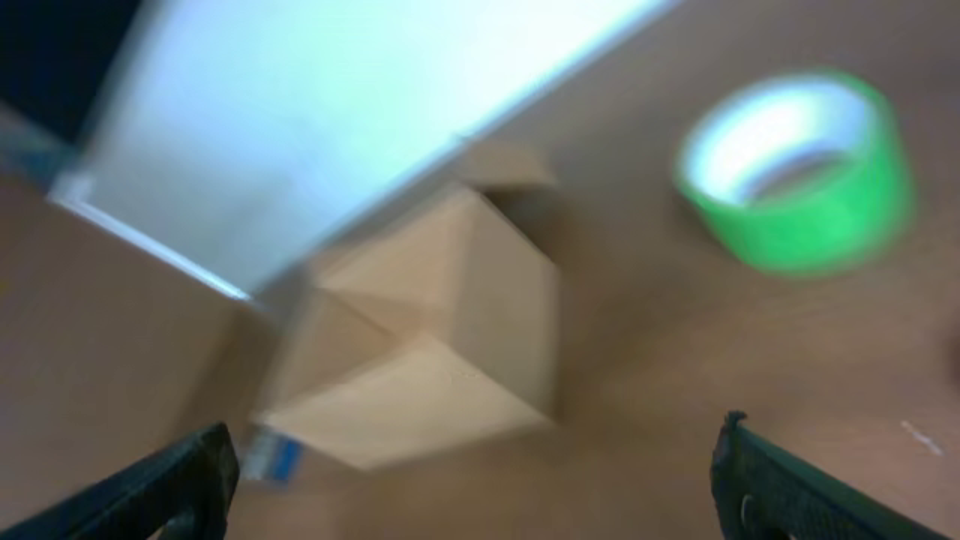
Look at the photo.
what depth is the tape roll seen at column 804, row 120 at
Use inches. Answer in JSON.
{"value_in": 10.4}
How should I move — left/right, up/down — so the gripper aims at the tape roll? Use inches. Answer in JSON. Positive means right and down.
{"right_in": 7.1, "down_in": -1.4}
